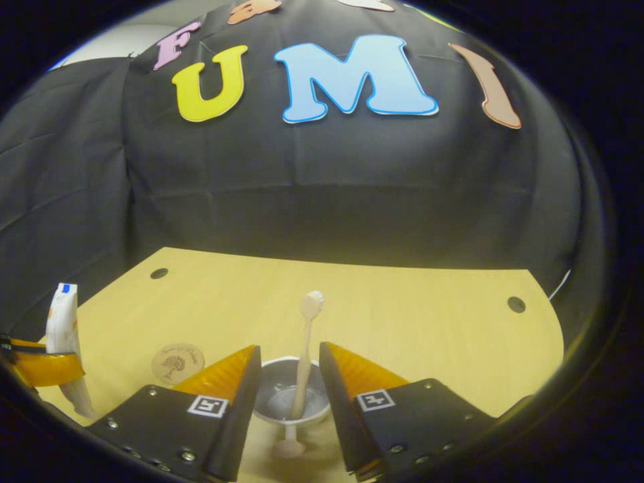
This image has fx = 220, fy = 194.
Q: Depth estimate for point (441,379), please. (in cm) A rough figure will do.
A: about 20 centimeters
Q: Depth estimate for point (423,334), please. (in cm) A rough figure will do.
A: about 29 centimeters
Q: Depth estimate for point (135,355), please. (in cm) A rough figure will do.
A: about 20 centimeters
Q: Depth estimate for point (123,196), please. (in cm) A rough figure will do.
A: about 56 centimeters
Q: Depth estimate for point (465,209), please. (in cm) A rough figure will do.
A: about 41 centimeters
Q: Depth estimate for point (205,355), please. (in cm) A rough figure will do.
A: about 24 centimeters
